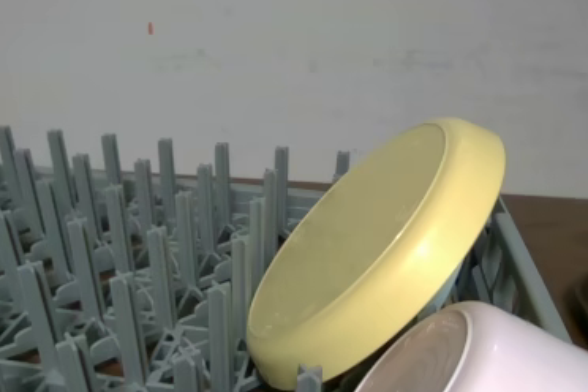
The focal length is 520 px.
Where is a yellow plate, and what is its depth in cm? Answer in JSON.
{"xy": [375, 248], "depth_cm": 22.5}
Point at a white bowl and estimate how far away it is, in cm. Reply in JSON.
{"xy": [478, 369], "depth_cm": 16.7}
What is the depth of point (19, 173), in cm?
44.2
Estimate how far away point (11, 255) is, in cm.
35.7
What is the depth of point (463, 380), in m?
0.166
